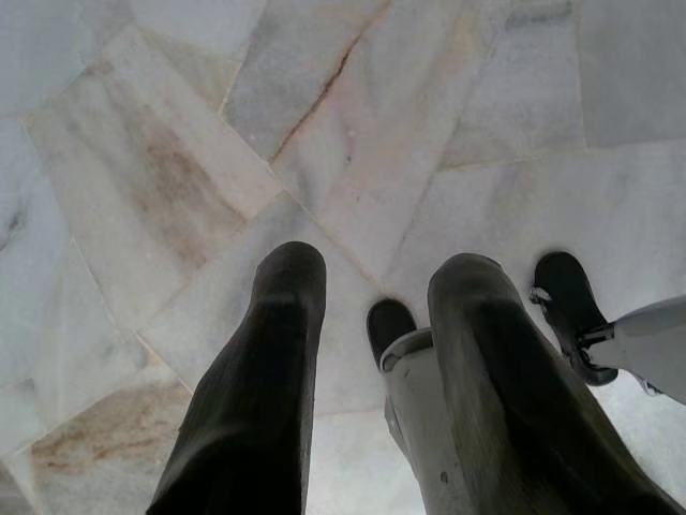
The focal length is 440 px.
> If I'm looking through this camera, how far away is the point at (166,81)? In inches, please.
25.3 in
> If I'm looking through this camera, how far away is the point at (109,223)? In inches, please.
25.8 in
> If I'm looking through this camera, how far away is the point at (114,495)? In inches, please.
26.7 in
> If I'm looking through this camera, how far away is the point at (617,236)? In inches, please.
24.7 in
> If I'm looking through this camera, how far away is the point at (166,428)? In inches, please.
26.3 in
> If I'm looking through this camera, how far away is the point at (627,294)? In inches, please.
24.9 in
